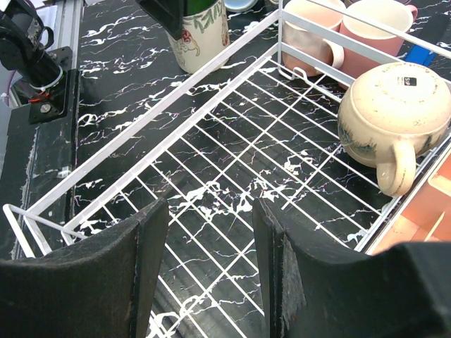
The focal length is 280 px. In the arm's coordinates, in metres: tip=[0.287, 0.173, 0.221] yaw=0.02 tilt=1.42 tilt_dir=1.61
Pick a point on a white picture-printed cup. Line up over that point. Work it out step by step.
White picture-printed cup: at (206, 38)
Where the gripper would land: (241, 273)
Offset right in the image ≈ -0.034 m
Offset up in the image ≈ 0.338 m
Image right, in the arm's axes = (cos(yaw), sin(yaw)) = (cos(0.02), sin(0.02)) = (1.000, 0.020)
Image up, in the arm's axes = (-sin(yaw), cos(yaw)) = (-0.020, 1.000)
Move = offset right × image right + offset up × image up = -0.034 × (1.000, 0.020) + 0.338 × (-0.020, 1.000) = (-0.041, 0.337) m
New position = tip + move = (0.287, 0.173) + (-0.041, 0.337) = (0.246, 0.510) m
Length of the move = √((-0.041)² + 0.337²) = 0.339 m
Already lined up (within 0.02 m)? 0.339 ≥ 0.02, so no
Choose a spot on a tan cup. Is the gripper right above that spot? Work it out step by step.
Tan cup: at (328, 52)
Where the gripper would land: (241, 273)
Offset right in the image ≈ 0.141 m
Offset up in the image ≈ 0.280 m
Image right, in the arm's axes = (cos(yaw), sin(yaw)) = (cos(0.02), sin(0.02)) = (1.000, 0.020)
Image up, in the arm's axes = (-sin(yaw), cos(yaw)) = (-0.020, 1.000)
Move = offset right × image right + offset up × image up = 0.141 × (1.000, 0.020) + 0.280 × (-0.020, 1.000) = (0.135, 0.283) m
New position = tip + move = (0.287, 0.173) + (0.135, 0.283) = (0.422, 0.456) m
Length of the move = √(0.135² + 0.283²) = 0.314 m
Lined up (within 0.02 m)? 0.314 ≥ 0.02, so no
